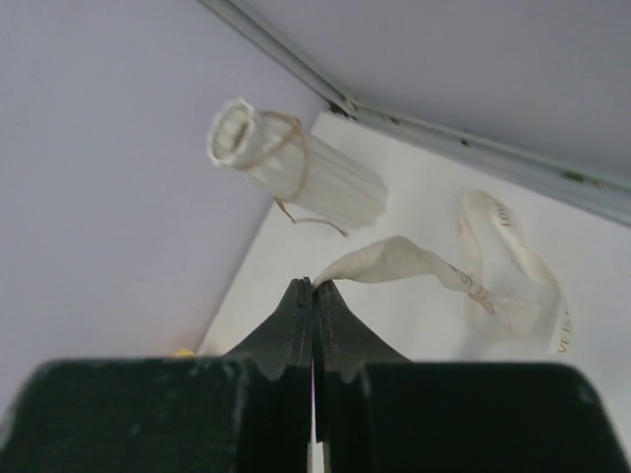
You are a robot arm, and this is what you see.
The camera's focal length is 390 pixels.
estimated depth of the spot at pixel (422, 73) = 0.410 m
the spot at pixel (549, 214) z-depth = 0.397 m
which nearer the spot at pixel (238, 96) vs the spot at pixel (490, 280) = the spot at pixel (490, 280)
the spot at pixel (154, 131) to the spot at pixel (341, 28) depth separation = 0.101 m
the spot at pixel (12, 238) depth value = 0.461 m
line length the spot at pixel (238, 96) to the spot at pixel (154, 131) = 0.132 m
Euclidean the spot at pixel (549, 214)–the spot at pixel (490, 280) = 0.091 m
